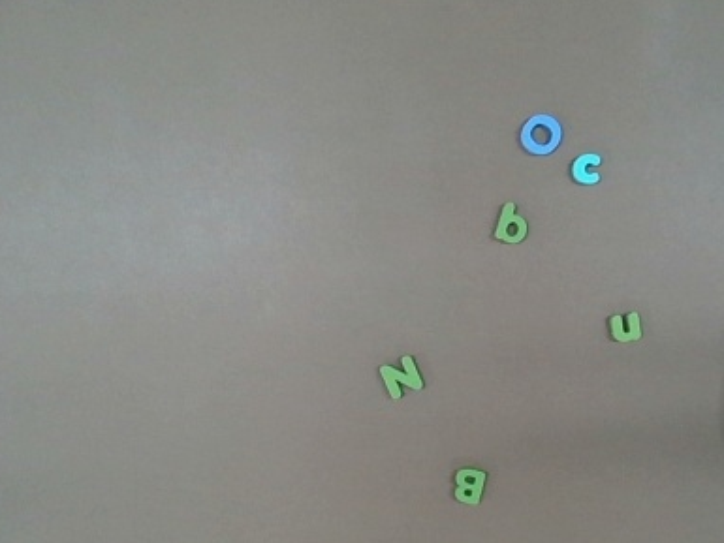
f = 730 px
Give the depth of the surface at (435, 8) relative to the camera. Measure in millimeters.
632
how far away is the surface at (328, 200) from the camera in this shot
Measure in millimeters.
641
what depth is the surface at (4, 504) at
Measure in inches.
26.2
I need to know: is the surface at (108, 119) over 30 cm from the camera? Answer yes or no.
Yes
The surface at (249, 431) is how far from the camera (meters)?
0.649
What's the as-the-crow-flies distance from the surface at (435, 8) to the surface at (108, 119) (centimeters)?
29.4
